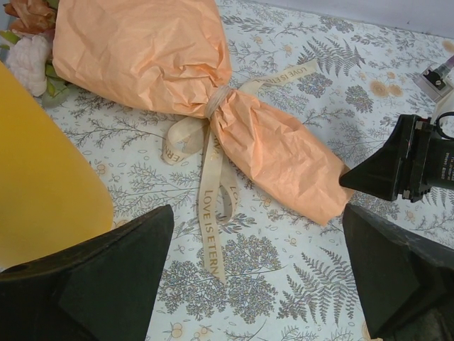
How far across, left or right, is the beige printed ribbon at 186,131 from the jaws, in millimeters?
106 millimeters left
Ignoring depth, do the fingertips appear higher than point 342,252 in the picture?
Yes
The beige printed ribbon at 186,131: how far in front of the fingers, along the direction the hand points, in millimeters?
~245 millimeters
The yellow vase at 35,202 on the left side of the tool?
Yes
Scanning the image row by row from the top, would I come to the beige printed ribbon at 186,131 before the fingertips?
Yes
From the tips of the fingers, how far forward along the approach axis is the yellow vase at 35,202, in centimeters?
~3 centimeters
